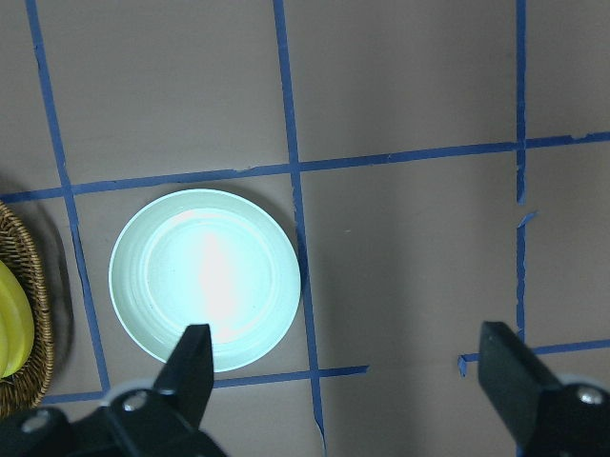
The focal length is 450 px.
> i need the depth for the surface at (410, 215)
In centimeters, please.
47.7
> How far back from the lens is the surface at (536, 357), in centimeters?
12.1
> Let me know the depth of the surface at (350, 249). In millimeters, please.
482
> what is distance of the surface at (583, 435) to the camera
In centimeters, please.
8.6
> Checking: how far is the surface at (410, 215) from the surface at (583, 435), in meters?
0.397
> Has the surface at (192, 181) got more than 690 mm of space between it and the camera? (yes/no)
no
